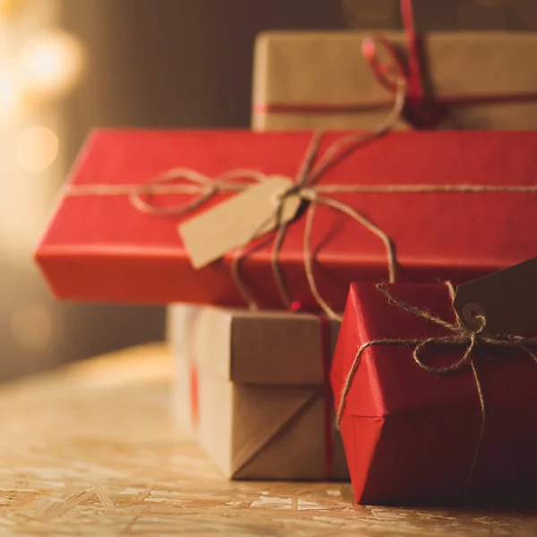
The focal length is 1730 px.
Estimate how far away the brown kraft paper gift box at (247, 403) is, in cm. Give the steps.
Edges: (172, 394), (332, 394)
Actual size ≈ 9.6 cm
Size in the image = 332 - 172 = 160 px
Distance from the camera = focal length * actual size / size in the image = 1730 * 9.6 / 160 = 103.8 cm
